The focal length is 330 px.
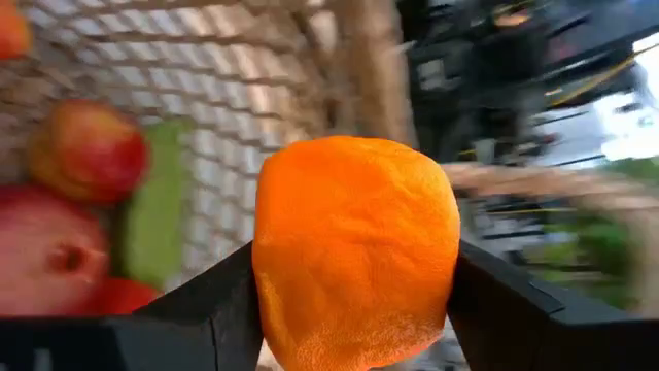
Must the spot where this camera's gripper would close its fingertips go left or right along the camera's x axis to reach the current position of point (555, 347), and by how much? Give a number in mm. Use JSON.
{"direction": "right", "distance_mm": 28}

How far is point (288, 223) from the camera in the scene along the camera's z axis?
80 mm

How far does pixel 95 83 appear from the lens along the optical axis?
0.24 meters

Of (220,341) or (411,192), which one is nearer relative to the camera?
(220,341)

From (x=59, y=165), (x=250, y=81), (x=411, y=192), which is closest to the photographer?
(x=411, y=192)

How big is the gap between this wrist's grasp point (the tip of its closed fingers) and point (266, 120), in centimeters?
17.5

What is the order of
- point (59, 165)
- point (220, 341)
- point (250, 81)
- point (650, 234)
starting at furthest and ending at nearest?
point (650, 234)
point (250, 81)
point (59, 165)
point (220, 341)

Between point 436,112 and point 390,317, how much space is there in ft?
0.88

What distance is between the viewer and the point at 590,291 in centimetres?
36.7

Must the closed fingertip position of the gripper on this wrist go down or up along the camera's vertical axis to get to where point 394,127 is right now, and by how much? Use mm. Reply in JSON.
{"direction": "up", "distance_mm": 51}

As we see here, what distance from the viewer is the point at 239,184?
27.3 centimetres

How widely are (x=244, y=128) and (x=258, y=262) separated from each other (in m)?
0.20

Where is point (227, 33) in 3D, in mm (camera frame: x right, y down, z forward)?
(-67, -101, 219)

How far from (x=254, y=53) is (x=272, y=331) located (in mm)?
196

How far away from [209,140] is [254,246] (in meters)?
0.21

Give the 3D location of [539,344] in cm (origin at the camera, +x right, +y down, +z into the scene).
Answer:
(3.8, 2.9, 6.0)

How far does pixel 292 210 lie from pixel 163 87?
224 millimetres

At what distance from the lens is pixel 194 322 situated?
2.13 inches

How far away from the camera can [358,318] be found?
0.08 m

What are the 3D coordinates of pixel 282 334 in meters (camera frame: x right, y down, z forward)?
(-0.011, 0.036, 0.081)

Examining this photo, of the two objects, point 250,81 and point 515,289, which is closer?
point 515,289

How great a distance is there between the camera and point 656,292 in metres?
0.32

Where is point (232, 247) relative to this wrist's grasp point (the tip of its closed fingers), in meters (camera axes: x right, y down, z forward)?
(-0.087, 0.030, 0.158)

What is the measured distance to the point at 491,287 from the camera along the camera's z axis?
7.3 centimetres

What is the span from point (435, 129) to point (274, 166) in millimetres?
263

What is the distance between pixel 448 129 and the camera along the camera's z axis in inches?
12.59

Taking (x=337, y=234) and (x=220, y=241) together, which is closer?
(x=337, y=234)
